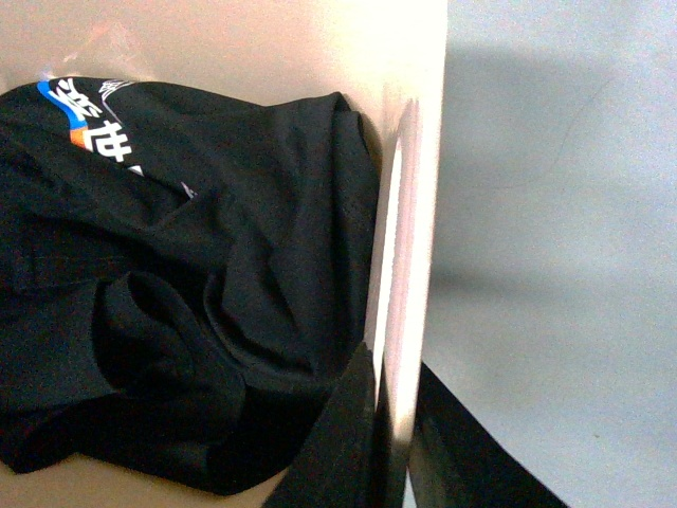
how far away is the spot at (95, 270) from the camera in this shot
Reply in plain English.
In this image, the depth of the spot at (95, 270) is roughly 249 millimeters.
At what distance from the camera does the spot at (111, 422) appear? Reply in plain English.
The depth at the spot at (111, 422) is 242 millimeters.
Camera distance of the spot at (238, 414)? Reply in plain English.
The spot at (238, 414) sits 241 millimeters from the camera.
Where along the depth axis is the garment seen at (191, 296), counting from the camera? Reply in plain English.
From the viewpoint of this photo, the garment seen at (191, 296) is 265 millimeters away.
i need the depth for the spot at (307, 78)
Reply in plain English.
The estimated depth of the spot at (307, 78) from the camera is 231 millimeters.
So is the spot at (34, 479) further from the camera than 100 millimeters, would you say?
yes
